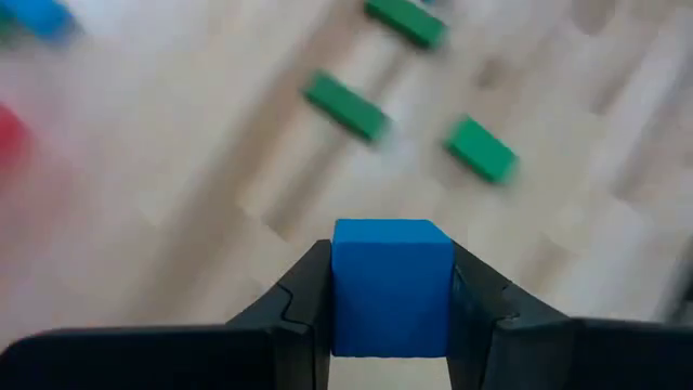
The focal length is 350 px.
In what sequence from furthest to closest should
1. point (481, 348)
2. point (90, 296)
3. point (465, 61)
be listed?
point (465, 61), point (90, 296), point (481, 348)

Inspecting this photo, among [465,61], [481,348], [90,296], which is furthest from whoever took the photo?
[465,61]

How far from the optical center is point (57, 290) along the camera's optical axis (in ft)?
0.837

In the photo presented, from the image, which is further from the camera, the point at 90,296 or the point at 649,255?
the point at 649,255

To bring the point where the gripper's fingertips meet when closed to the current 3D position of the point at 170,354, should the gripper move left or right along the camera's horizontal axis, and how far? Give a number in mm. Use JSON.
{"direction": "left", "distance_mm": 28}

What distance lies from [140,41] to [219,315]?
0.228 meters

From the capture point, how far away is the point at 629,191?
0.326m

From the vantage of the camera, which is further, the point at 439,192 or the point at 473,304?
the point at 439,192

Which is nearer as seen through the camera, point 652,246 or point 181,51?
point 181,51

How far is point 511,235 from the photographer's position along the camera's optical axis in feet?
1.006

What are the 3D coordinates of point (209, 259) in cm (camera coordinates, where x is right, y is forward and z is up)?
(-10.8, 27.2, -4.8)

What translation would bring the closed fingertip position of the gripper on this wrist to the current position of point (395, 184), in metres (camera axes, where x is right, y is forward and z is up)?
(0.029, 0.188, 0.030)

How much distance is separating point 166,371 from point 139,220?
0.896 feet

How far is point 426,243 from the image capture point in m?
0.083

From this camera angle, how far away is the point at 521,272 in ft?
0.998

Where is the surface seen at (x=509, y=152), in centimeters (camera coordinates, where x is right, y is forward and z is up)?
(13.7, 29.9, 3.9)

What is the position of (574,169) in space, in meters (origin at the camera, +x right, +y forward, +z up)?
(0.208, 0.321, 0.026)

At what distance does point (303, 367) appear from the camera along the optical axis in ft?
0.193

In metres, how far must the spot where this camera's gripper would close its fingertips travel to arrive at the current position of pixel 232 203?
0.198

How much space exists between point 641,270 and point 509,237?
13.3cm

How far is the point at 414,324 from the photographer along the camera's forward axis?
0.084 meters

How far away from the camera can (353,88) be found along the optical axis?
301mm

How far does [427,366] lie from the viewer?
0.286 metres

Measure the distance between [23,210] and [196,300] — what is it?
0.143 meters

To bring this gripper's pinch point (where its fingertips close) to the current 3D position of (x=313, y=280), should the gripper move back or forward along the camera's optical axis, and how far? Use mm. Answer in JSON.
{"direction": "back", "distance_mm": 33}

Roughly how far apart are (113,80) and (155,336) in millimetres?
312

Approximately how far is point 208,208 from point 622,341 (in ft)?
0.904
